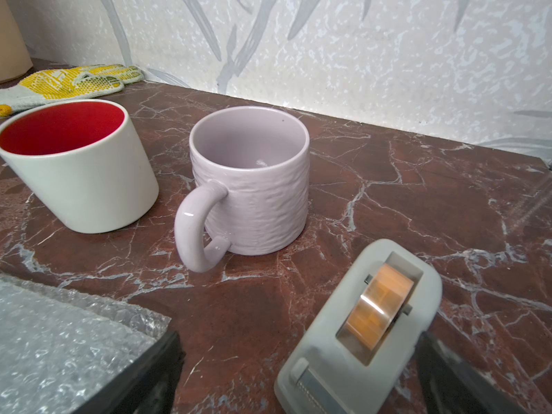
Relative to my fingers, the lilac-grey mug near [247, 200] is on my left.
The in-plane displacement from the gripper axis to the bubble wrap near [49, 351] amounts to 16.1 centimeters left and 5.7 centimeters down.
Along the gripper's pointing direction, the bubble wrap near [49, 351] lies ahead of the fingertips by 3.2 centimeters.
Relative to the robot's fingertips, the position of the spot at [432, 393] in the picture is lower.
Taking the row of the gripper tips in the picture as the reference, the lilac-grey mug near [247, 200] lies above it.
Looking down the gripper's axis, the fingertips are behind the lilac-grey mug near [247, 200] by 8.6 centimeters.
